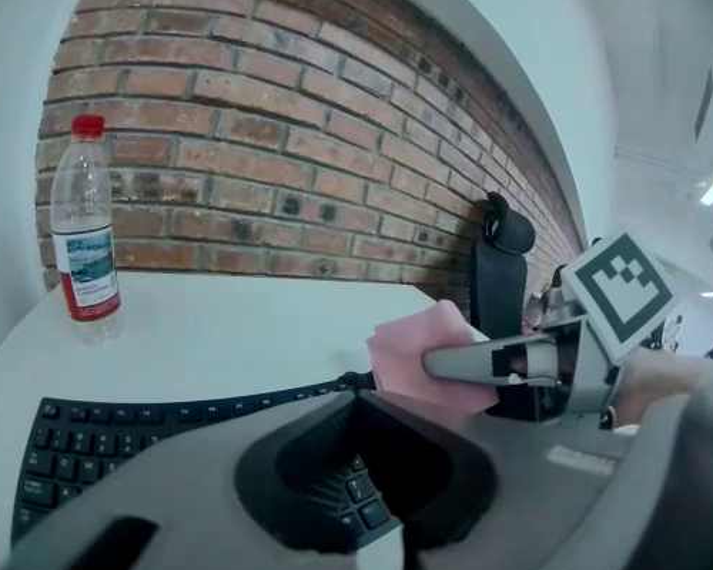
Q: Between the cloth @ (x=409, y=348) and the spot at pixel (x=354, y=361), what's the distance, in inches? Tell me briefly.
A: 3.8 inches
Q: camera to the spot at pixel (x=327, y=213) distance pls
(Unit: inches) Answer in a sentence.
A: That's 16.8 inches.
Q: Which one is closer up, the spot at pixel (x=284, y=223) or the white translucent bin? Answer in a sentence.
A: I don't see the white translucent bin anywhere in the frame.
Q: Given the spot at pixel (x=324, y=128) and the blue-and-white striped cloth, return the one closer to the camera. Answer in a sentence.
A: I can't see the blue-and-white striped cloth here.
